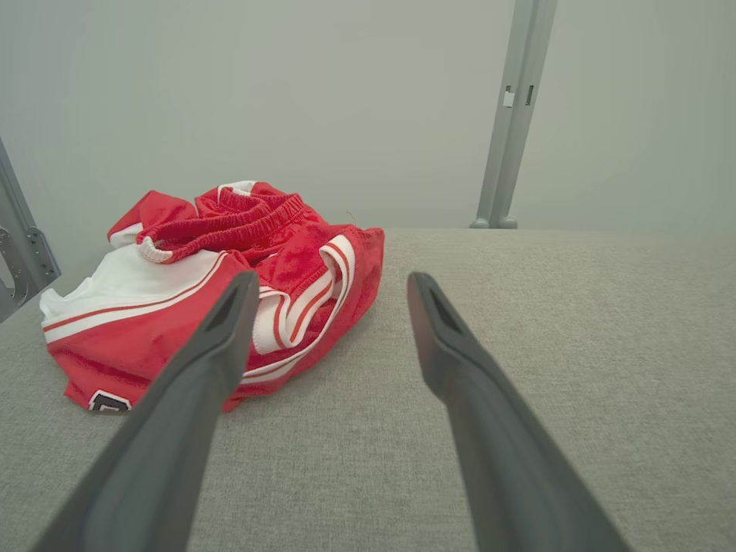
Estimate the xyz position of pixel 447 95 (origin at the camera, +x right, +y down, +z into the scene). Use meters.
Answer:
(0.142, -0.328, 0.687)

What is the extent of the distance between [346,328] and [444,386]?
173mm

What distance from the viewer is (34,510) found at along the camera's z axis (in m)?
0.166

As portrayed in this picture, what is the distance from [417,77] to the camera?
0.659m

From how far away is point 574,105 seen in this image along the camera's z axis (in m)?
0.710

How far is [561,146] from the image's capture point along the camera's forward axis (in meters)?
0.753

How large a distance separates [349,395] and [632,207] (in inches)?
33.71

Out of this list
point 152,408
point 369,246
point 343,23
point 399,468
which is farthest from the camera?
point 343,23

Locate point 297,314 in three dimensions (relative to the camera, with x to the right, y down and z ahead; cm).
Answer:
(-4.3, 2.3, 22.6)

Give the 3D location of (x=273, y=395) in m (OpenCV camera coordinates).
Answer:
(-0.060, 0.075, 0.233)

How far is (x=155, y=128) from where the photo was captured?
62.0 centimetres

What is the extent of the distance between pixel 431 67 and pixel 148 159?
540 millimetres

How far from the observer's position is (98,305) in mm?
238

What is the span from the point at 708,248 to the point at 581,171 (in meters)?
0.385

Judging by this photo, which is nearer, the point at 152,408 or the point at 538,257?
the point at 152,408

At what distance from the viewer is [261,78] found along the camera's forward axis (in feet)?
2.003

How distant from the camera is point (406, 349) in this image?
272 millimetres

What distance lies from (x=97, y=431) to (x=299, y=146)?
0.591 m

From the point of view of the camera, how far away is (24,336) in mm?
270

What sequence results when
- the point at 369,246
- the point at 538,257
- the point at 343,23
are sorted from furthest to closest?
the point at 343,23, the point at 538,257, the point at 369,246

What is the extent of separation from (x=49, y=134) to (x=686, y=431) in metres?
0.904

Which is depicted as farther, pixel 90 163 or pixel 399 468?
pixel 90 163
